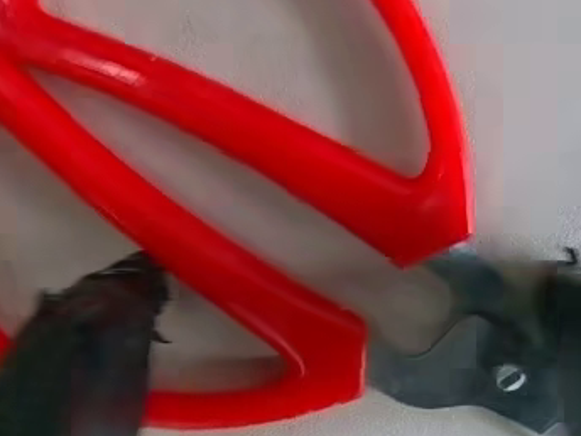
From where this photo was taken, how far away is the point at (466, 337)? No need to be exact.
0.10 metres.
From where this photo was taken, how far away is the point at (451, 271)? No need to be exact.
0.10 metres.
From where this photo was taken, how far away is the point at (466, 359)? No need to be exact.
0.10 metres.
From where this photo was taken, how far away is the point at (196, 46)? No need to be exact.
0.10 metres.
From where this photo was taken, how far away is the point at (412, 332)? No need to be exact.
0.10 metres.
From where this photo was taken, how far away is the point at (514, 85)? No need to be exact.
0.10 metres.
